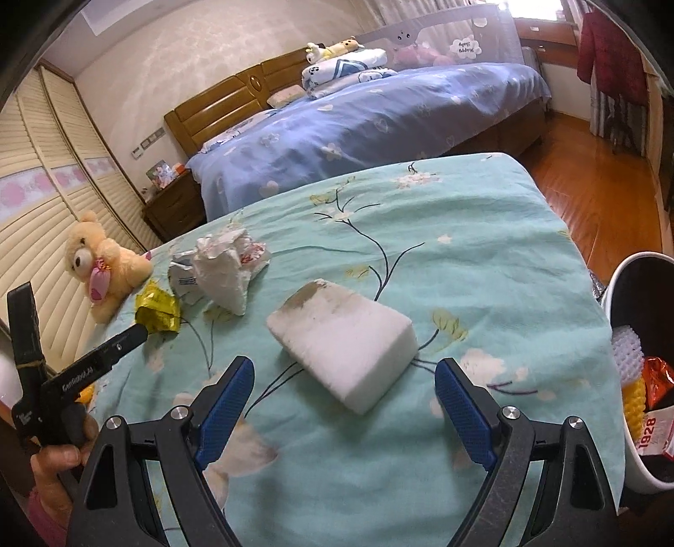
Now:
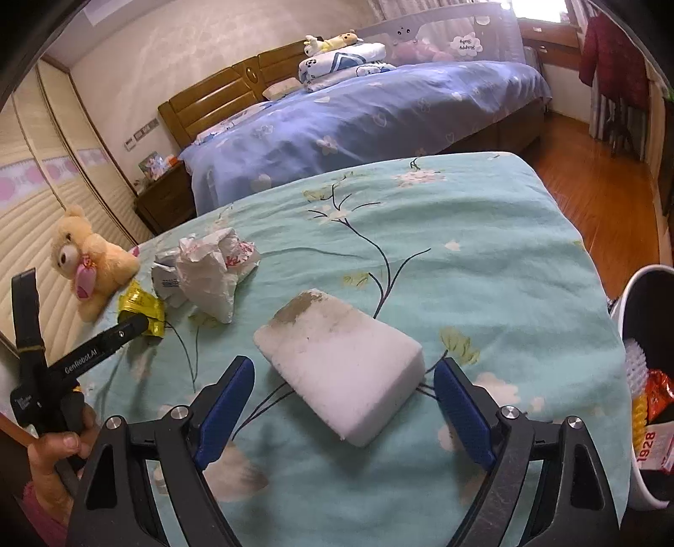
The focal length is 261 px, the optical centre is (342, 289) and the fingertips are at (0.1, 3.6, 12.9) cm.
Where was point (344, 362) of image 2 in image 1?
[345, 336]
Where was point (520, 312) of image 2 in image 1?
[505, 295]
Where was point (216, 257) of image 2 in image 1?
[232, 254]
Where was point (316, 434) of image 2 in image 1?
[322, 407]
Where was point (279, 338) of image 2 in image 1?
[288, 320]
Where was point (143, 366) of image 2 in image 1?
[159, 360]
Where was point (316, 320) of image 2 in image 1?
[321, 303]
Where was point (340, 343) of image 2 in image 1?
[342, 321]
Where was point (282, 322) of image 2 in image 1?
[291, 307]
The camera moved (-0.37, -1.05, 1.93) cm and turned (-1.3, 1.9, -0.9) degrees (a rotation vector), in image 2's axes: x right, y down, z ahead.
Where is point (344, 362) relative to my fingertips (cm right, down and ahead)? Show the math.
Match in image 1: (345, 336)
Lens distortion: small
With the camera's turn undone = (345, 336) rotated by (1.3, -1.9, 0.9) degrees = (336, 330)
Disparity in y = 330 - 362 = -32 px
Pixels from centre = 330 - 289 = 41 px
Depth = (focal length * move down - pixels from centre * move ahead) / disparity = (261 * (-1.05) - 41 * 1.93) / (-32) = (-274.05 - 79.13) / (-32) = -353.18 / (-32) = 11.0 cm
Right of the camera = (x - centre x) * depth / focal length = (344 - 342) * 11.0 / 261 = 0.1 cm
Down from the camera = (y - centre y) * depth / focal length = (362 - 289) * 11.0 / 261 = 3.1 cm
From the fingertips = (right, down, depth) - fingertips = (0.1, 3.1, 11.0) - (0.1, 3.6, 12.9) = (0.0, -0.5, -1.9) cm
Between the fingers? yes
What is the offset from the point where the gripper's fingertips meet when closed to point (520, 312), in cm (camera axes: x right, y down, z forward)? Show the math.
Match in image 1: (505, 295)
Lens distortion: too large to triangulate
Depth by eye: about 11.6 cm
Right of the camera: about 9.6 cm
Down from the camera: about 1.3 cm
From the fingertips = (right, down, depth) - fingertips = (9.6, 1.3, 11.6) - (0.1, 3.6, 12.9) = (9.5, -2.3, -1.3) cm
Between the fingers? no
